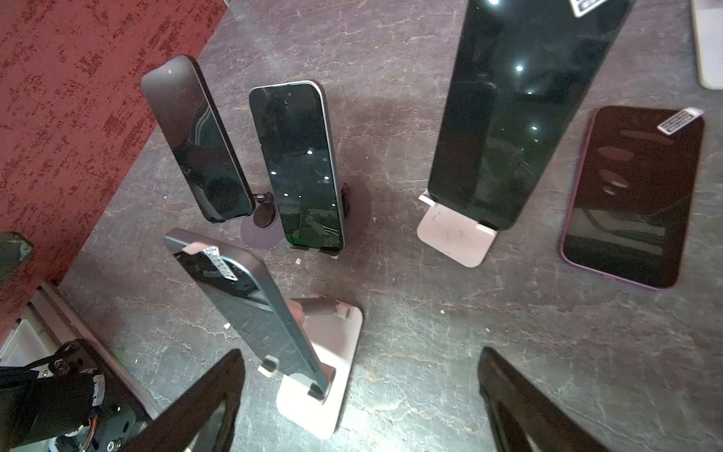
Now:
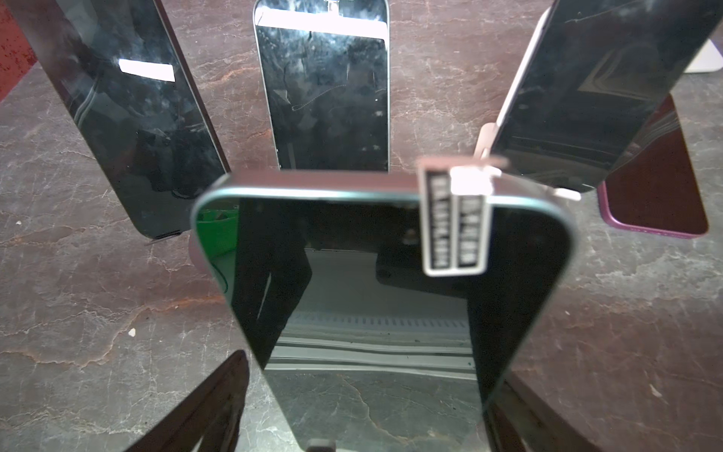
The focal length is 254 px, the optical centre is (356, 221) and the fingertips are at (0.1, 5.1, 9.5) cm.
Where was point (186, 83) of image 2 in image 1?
[221, 135]
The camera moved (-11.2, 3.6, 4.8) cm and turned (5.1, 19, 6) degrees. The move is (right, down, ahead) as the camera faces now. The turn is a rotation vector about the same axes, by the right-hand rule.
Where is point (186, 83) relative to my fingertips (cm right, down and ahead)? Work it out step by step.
In image 1: (221, 135)
Lens distortion: small
With the camera's turn undone = (221, 135) rotated by (-5.1, -19, -6) degrees = (80, 162)
Disparity in x = 80 − 186 = -106 px
Pixels from centre = 80 − 356 = -276 px
Depth = (focal length × move right − pixels from centre × move ahead) ÷ disparity = (254 × (-11.2) − (-276) × 4.8) ÷ (-106) = (-2844.8 − (-1324.8)) ÷ (-106) = -1520 ÷ (-106) = 14.3 cm
Right of the camera ≈ -9.6 cm
Down from the camera ≈ -7.3 cm
From the fingertips = (right, down, depth) − fingertips = (-9.6, -7.3, 14.3) − (0.1, 5.1, 9.5) = (-9.7, -12.4, 4.8) cm
Between the fingers? no
